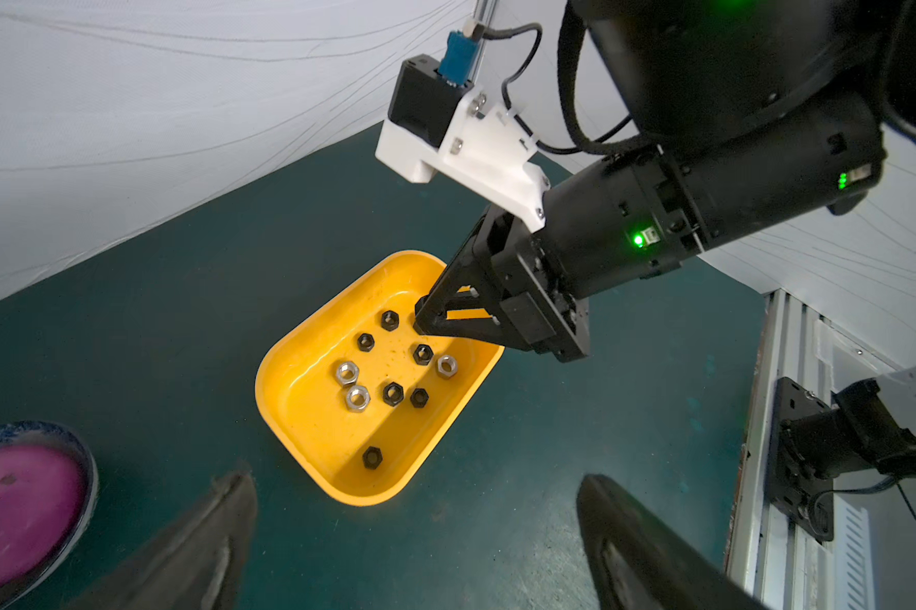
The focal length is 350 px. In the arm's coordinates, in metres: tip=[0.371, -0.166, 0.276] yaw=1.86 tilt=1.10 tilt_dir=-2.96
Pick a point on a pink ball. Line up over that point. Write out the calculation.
Pink ball: pixel (5, 502)
Going straight down, the gripper lands at: (359, 540)
Offset right in the picture ≈ -0.226 m
Offset up in the picture ≈ 0.014 m
Picture right, in the arm's axes = (cos(yaw), sin(yaw)) = (cos(1.86), sin(1.86)) = (-0.285, 0.958)
Picture up, in the arm's axes = (-sin(yaw), cos(yaw)) = (-0.958, -0.285)
Move = offset right * picture right + offset up * picture up = -0.226 * (-0.285, 0.958) + 0.014 * (-0.958, -0.285) = (0.051, -0.220) m
Target = tip + move = (0.371, -0.166) + (0.051, -0.220) = (0.422, -0.386) m
Length of the move = sqrt(0.051^2 + (-0.220)^2) = 0.226 m
Lined up already (within 0.02 m)? 0.226 >= 0.02, so no
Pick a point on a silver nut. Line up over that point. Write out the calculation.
Silver nut: pixel (348, 371)
Going straight down, the gripper lands at: (359, 540)
Offset right in the picture ≈ -0.026 m
Offset up in the picture ≈ 0.144 m
Picture right, in the arm's axes = (cos(yaw), sin(yaw)) = (cos(1.86), sin(1.86)) = (-0.285, 0.958)
Picture up, in the arm's axes = (-sin(yaw), cos(yaw)) = (-0.958, -0.285)
Move = offset right * picture right + offset up * picture up = -0.026 * (-0.285, 0.958) + 0.144 * (-0.958, -0.285) = (-0.131, -0.066) m
Target = tip + move = (0.371, -0.166) + (-0.131, -0.066) = (0.240, -0.232) m
Length of the move = sqrt((-0.131)^2 + (-0.066)^2) = 0.147 m
Lined up already (within 0.02 m)? 0.147 >= 0.02, so no
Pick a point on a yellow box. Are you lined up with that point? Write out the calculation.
Yellow box: pixel (327, 435)
Going straight down, the gripper lands at: (359, 540)
Offset right in the picture ≈ -0.039 m
Offset up in the picture ≈ 0.080 m
Picture right, in the arm's axes = (cos(yaw), sin(yaw)) = (cos(1.86), sin(1.86)) = (-0.285, 0.958)
Picture up, in the arm's axes = (-sin(yaw), cos(yaw)) = (-0.958, -0.285)
Move = offset right * picture right + offset up * picture up = -0.039 * (-0.285, 0.958) + 0.080 * (-0.958, -0.285) = (-0.066, -0.060) m
Target = tip + move = (0.371, -0.166) + (-0.066, -0.060) = (0.305, -0.226) m
Length of the move = sqrt((-0.066)^2 + (-0.060)^2) = 0.089 m
Lined up (within 0.02 m)? 0.089 >= 0.02, so no
